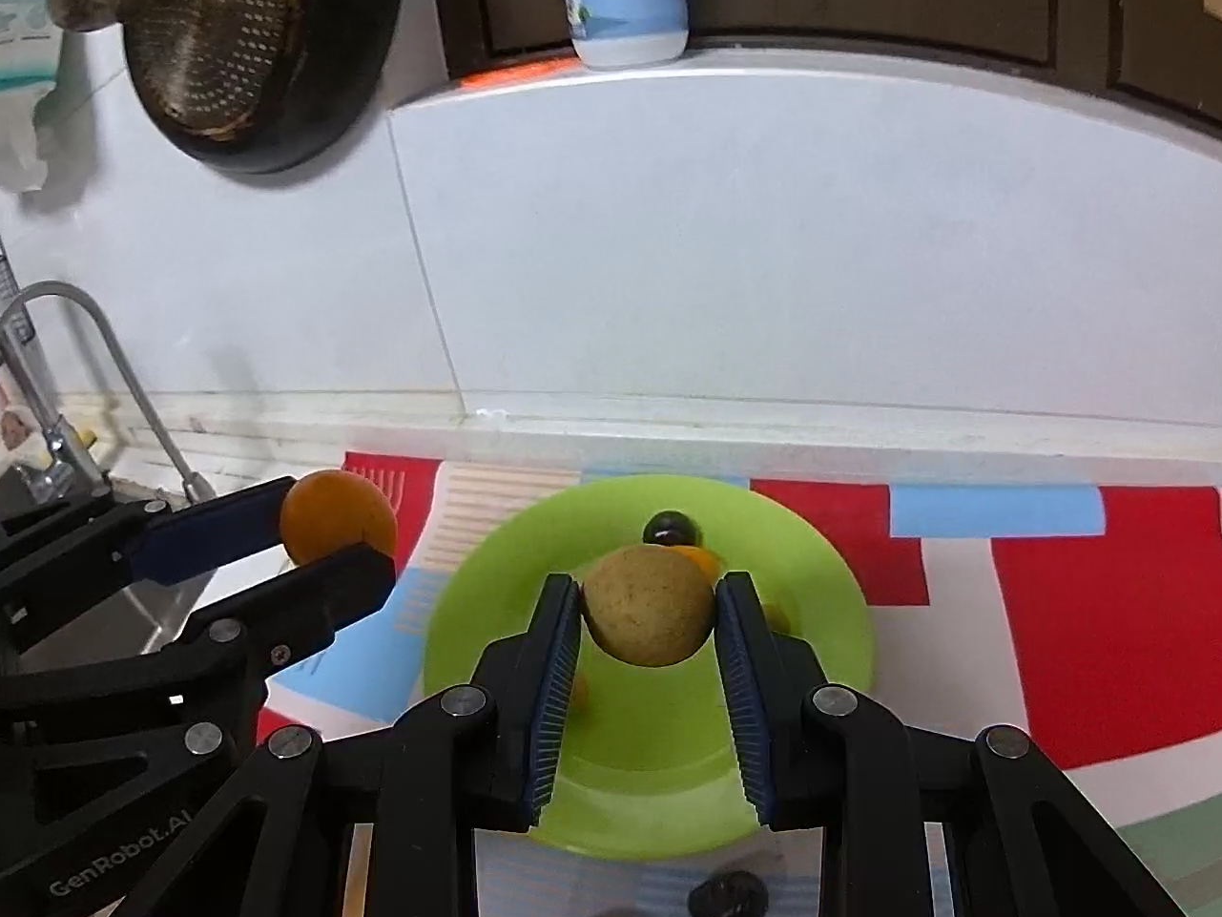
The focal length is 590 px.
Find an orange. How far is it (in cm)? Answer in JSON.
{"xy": [338, 520], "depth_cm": 13.4}
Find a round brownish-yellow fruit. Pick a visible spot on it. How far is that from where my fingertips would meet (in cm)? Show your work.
Where the fingertips would meet: pixel (652, 593), depth: about 12.9 cm
Round brownish-yellow fruit: pixel (648, 605), depth: about 10.9 cm
Ahead = object depth - fingertip depth = 10.9 - 12.9 = -2.0 cm
Right of the fingertips: about -0.1 cm
Down from the fingertips: about -0.3 cm
Distance = sqrt(ahead^2 + right^2 + down^2) = sqrt((-2.0)^2 + (-0.1)^2 + (-0.3)^2) = 2.0 cm
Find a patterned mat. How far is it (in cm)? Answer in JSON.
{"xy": [1115, 615], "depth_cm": 24.8}
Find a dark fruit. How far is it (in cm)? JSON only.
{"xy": [728, 901], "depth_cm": 16.2}
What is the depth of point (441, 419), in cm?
37.8
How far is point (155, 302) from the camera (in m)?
0.366
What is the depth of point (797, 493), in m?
0.341
